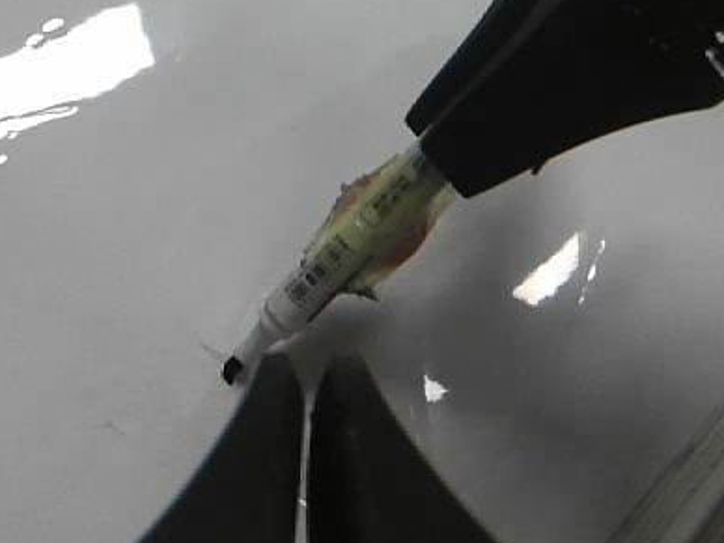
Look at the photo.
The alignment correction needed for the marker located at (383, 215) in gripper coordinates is 2.3 centimetres right and 3.1 centimetres down.
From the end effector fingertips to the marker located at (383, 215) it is 13.8 centimetres.
